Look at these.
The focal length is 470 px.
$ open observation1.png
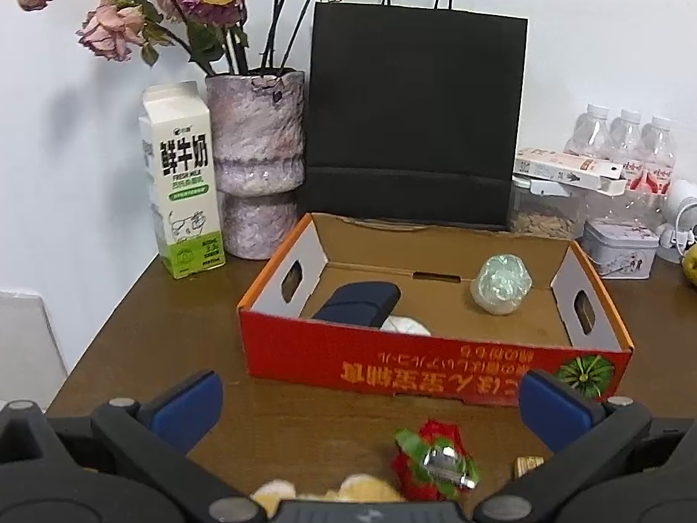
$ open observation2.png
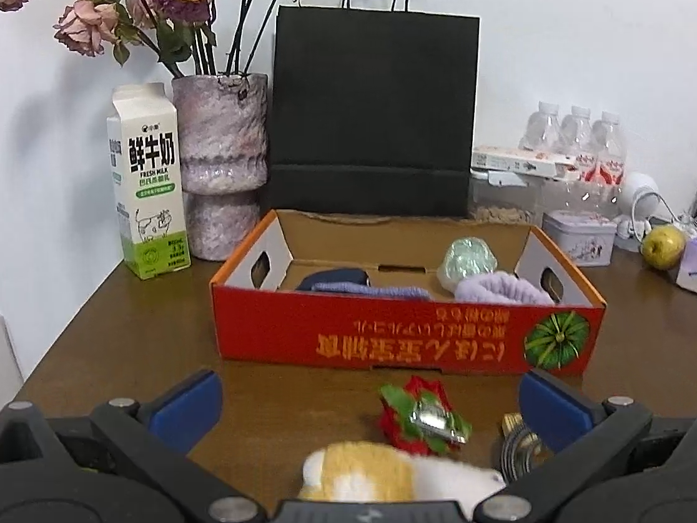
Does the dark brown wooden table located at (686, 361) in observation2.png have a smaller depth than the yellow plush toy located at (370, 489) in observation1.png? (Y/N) N.
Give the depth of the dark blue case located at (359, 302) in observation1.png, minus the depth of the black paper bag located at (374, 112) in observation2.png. -114mm.
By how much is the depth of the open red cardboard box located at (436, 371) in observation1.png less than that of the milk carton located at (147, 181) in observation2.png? 134mm.
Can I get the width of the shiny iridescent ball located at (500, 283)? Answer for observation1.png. About 58mm.
